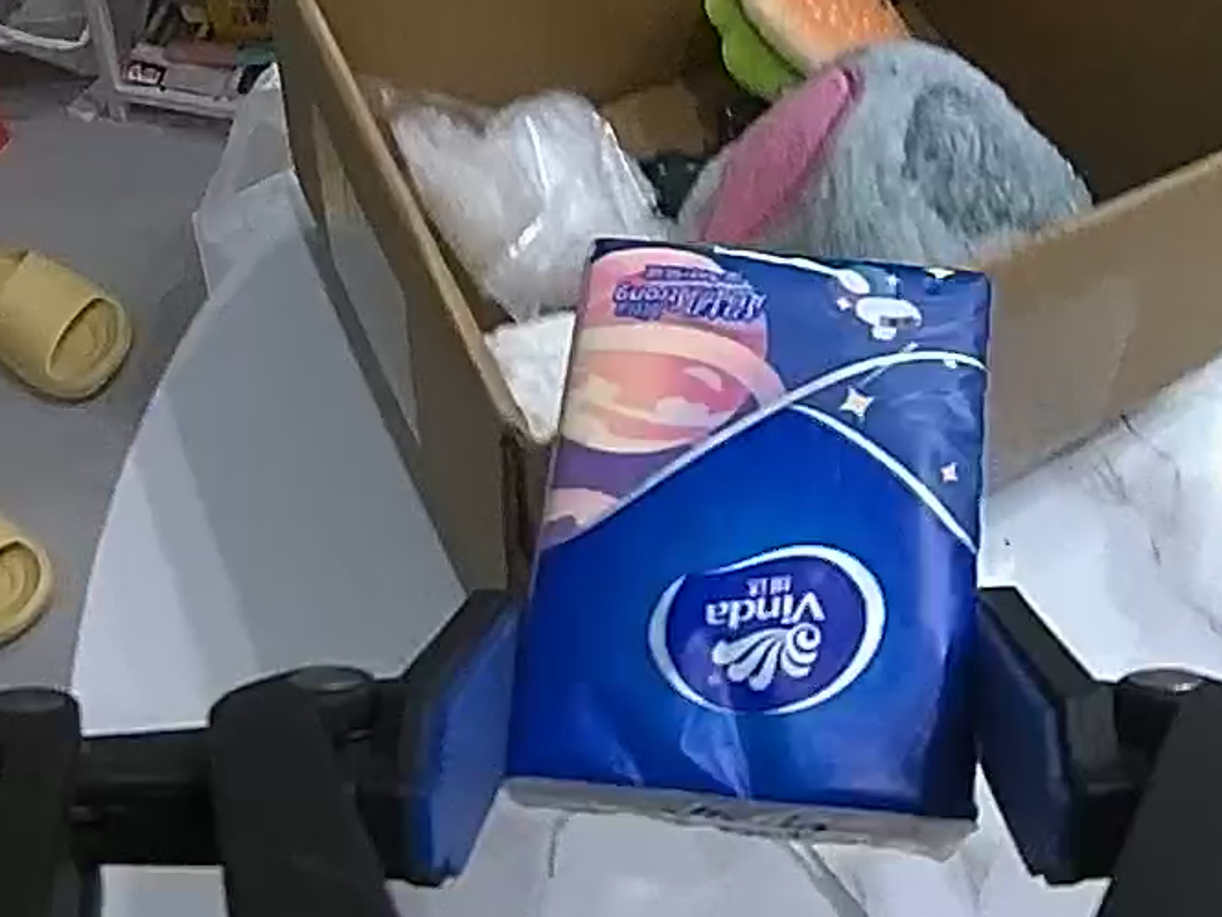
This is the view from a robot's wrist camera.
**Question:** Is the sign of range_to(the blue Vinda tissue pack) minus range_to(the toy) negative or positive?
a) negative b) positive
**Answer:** a) negative

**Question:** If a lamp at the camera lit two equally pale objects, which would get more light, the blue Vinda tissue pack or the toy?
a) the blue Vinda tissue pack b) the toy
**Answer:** a) the blue Vinda tissue pack

